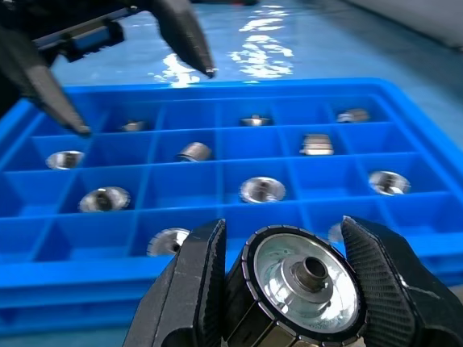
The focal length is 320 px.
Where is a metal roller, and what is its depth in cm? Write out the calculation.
Position in the image: (296, 308)
Endpoints: (230, 272), (352, 343)
Span in the image = √((352 − 230)² + (343 − 272)²) = 141 px
Actual span ≈ 3.3 cm
Depth = focal length × actual span ÷ span in the image = 320 × 3.3 ÷ 141 = 7.5 cm
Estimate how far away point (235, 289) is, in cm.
7.8
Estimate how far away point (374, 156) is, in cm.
25.5
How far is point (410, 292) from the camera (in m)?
0.064
